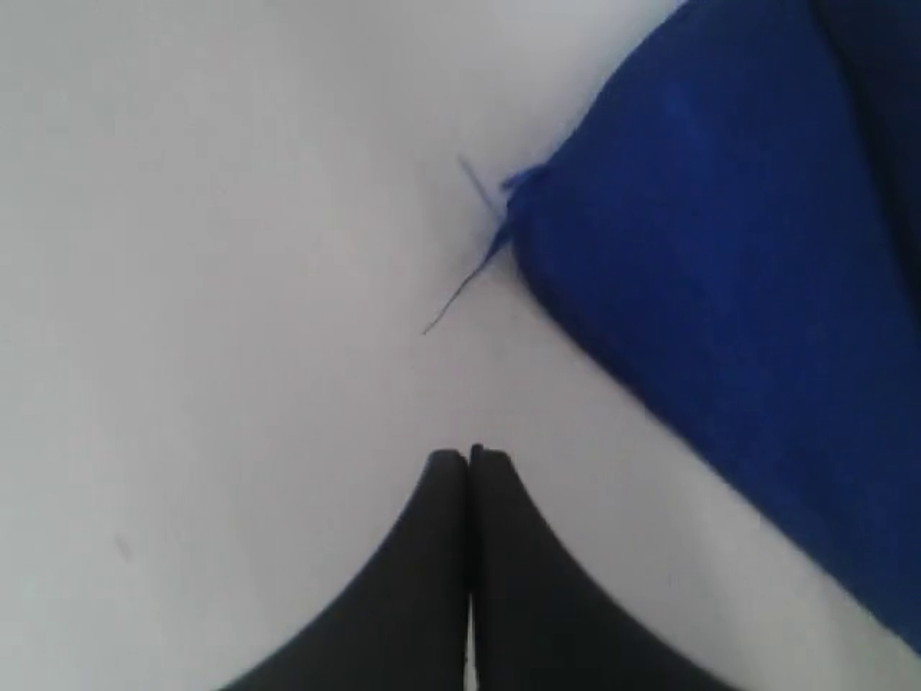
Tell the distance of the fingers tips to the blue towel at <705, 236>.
Looks like 14.1 cm.

